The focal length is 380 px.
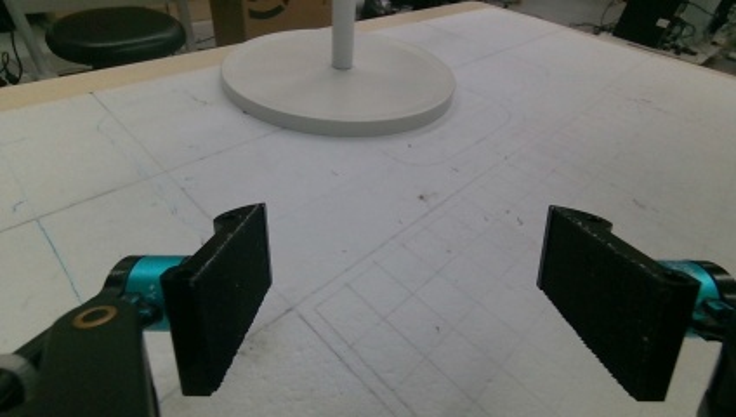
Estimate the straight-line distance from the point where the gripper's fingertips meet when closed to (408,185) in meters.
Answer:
0.130

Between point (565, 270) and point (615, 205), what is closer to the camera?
point (565, 270)

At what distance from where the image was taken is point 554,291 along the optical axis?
98mm

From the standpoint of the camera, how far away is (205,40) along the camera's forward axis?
195.5 cm

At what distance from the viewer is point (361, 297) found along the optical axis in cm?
17.2

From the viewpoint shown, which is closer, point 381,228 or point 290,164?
point 381,228

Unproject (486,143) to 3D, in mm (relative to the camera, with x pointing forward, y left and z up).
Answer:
(291, -92, 51)

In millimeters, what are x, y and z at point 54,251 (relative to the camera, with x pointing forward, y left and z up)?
(175, 147, -20)

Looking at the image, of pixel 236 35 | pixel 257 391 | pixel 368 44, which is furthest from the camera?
pixel 236 35

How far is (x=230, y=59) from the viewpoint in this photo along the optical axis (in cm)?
34.0

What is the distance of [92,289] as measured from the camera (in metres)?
0.162

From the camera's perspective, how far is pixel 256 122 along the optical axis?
0.928 feet

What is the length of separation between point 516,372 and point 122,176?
0.764 feet

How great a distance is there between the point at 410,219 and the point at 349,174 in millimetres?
53

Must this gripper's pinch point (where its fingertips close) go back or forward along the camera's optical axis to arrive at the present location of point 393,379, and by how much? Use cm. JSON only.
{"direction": "forward", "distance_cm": 3.1}

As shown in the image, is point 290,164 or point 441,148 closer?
point 290,164

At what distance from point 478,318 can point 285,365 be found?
0.281 ft

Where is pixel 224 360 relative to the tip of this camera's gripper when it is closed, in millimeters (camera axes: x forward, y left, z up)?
(-38, 38, -23)

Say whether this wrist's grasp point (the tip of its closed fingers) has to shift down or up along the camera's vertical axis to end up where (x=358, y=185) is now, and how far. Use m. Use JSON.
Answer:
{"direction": "up", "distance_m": 0.022}

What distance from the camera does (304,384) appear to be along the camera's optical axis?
0.140 m

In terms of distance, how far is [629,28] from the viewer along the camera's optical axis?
2028 mm

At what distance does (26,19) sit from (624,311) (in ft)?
6.466

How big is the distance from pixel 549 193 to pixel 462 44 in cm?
30.5

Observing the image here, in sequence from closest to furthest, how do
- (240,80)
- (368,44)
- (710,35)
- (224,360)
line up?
(224,360)
(240,80)
(368,44)
(710,35)

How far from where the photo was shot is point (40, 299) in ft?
0.511

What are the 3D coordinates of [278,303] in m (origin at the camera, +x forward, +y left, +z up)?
(0.166, 0.040, -0.042)

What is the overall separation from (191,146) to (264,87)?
82 mm
